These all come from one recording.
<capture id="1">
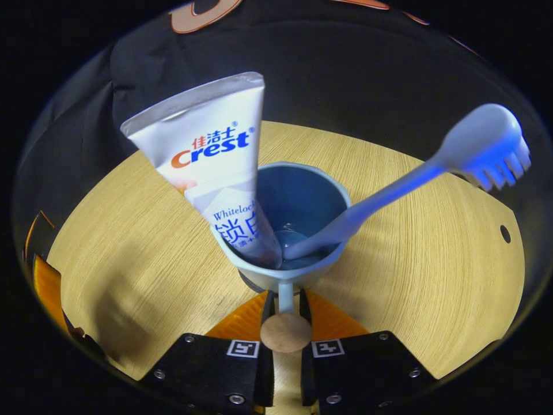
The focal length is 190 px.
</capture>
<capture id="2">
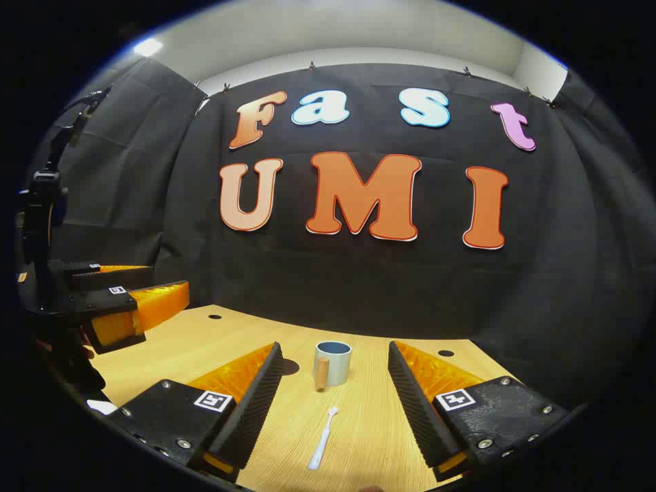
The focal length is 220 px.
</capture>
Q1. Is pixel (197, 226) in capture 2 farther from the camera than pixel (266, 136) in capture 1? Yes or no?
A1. yes

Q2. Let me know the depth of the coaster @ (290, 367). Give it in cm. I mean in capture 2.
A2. 41.1 cm

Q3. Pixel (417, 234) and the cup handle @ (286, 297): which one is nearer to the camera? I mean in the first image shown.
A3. the cup handle @ (286, 297)

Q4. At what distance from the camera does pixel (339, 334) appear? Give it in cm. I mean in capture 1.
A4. 7.0 cm

